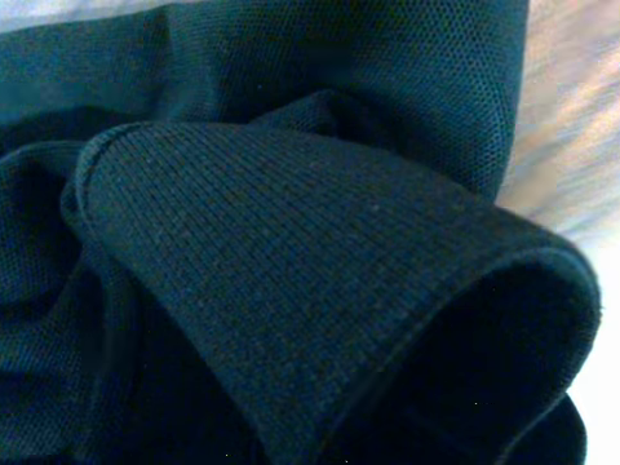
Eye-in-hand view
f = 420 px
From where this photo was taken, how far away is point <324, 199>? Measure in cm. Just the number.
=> 5.9
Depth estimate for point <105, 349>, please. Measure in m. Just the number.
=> 0.083
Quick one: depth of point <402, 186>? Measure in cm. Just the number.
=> 6.0
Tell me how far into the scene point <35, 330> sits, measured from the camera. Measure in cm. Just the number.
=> 8.0
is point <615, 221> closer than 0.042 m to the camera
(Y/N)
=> N
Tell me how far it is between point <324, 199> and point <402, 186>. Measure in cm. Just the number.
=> 1.1
